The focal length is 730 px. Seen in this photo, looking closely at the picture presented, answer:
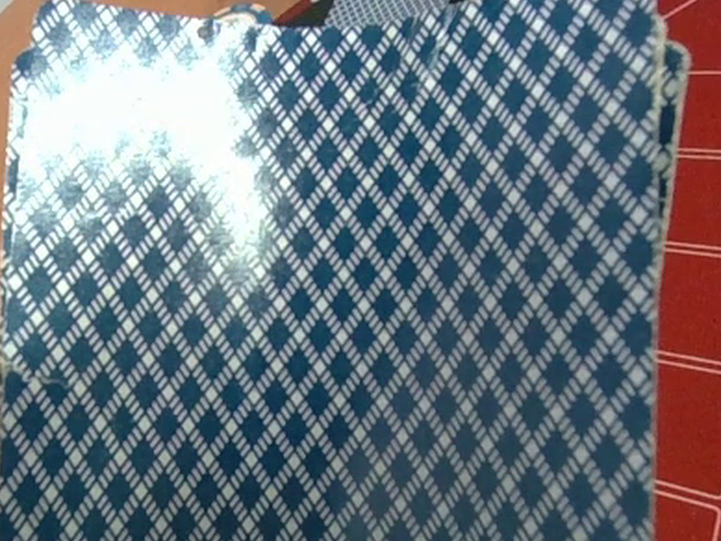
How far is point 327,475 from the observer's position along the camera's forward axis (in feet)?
0.199

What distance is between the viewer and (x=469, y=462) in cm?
6.0

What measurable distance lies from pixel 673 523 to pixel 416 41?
6.53 inches

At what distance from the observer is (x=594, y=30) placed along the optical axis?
0.065 metres

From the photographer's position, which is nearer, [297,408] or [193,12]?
[297,408]

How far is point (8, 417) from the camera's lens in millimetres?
60

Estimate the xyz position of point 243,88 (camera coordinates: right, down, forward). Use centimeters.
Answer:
(-1.1, -1.7, 6.7)

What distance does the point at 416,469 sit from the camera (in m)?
0.060

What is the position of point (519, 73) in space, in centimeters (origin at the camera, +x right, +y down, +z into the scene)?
(1.4, -1.7, 6.5)

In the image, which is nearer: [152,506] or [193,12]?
[152,506]

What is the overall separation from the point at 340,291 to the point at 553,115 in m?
0.023

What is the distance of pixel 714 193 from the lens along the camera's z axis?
0.784ft

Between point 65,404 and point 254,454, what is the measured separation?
0.057ft

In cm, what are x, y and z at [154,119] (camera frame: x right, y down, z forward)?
(-1.9, -1.4, 6.6)

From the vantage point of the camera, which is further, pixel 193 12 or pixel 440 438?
pixel 193 12

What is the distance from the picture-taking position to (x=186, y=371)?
6.2 cm

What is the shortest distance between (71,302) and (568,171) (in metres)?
0.044

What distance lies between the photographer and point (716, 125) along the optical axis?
253 mm

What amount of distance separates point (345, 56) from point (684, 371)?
6.91 inches

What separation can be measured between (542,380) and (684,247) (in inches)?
7.51

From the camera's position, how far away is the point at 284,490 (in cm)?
6.1
